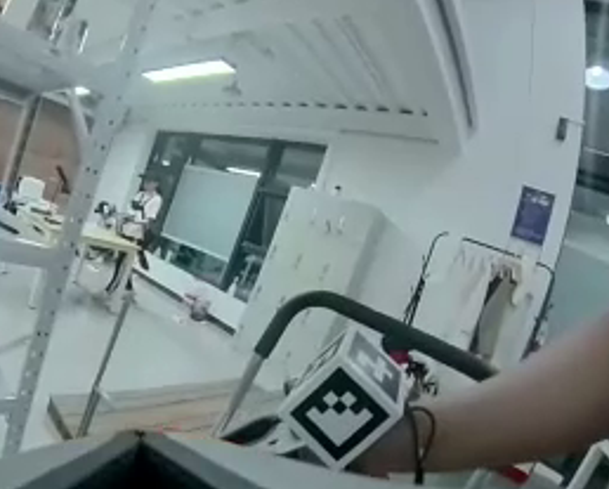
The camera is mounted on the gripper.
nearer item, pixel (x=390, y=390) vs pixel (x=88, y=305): pixel (x=390, y=390)
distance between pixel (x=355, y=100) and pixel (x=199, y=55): 168 cm
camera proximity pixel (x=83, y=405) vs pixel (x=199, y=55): pixel (x=83, y=405)
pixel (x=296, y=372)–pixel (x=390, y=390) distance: 336 cm
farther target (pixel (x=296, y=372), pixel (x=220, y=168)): pixel (x=220, y=168)
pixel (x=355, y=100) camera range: 386 cm
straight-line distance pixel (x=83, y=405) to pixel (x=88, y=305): 188 cm
